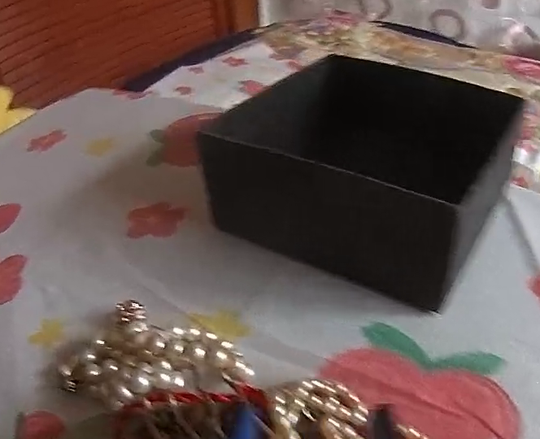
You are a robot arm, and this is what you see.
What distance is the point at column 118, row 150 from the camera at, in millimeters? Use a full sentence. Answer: The point at column 118, row 150 is at a depth of 347 millimeters.
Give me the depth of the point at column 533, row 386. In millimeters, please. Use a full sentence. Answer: Looking through the camera, the point at column 533, row 386 is about 167 millimeters away.
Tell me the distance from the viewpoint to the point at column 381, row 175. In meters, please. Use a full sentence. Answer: The camera sees the point at column 381, row 175 at a depth of 0.288 meters.
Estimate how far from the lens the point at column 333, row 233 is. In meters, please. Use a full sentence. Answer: The depth of the point at column 333, row 233 is 0.210 meters.
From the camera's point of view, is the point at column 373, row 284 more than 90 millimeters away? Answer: Yes.
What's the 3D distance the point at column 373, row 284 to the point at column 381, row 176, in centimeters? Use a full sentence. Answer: The segment joining the point at column 373, row 284 and the point at column 381, row 176 has a length of 9.4 centimeters.
